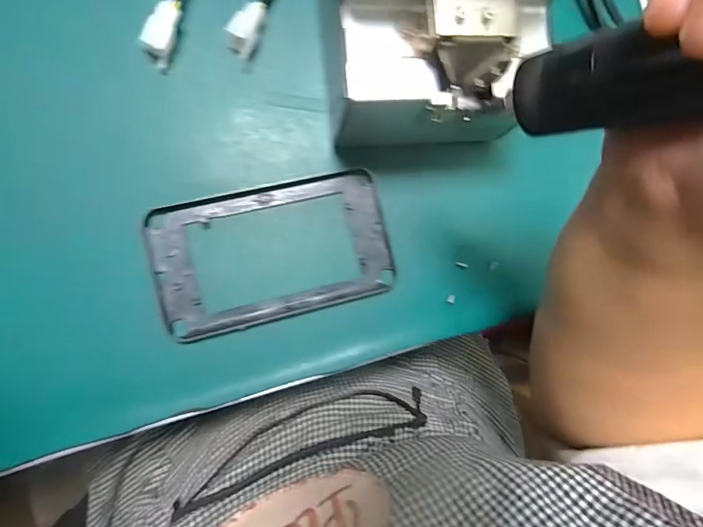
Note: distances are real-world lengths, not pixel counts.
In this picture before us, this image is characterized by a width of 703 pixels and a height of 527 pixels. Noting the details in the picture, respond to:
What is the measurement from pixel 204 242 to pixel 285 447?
155 millimetres

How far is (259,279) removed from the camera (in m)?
0.294

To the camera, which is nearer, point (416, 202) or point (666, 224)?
point (666, 224)

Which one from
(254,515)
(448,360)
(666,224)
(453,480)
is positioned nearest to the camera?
(666,224)

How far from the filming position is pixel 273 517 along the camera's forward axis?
24.0 centimetres

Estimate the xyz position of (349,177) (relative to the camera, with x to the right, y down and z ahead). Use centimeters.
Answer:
(-0.2, -6.0, 29.9)

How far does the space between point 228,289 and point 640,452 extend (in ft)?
0.860

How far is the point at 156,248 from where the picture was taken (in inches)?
11.03

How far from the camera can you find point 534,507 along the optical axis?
0.194 meters

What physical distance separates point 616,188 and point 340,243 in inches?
6.87

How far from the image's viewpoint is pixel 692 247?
15.0 cm

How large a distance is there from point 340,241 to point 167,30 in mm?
174

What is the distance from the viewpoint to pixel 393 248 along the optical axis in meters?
0.309

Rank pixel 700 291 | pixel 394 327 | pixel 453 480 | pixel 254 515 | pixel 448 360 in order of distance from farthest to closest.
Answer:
pixel 448 360, pixel 394 327, pixel 254 515, pixel 453 480, pixel 700 291

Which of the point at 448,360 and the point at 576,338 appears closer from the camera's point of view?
the point at 576,338

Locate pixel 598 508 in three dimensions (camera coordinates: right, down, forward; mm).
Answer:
(112, 111, 188)

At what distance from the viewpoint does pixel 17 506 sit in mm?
906

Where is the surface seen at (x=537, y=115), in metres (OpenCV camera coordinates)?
(0.070, -0.056, 0.157)

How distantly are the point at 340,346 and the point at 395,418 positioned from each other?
0.261 feet

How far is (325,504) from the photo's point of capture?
0.233m

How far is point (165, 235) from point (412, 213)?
0.172 metres

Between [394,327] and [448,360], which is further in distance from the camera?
[448,360]

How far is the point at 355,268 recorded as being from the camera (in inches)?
11.76
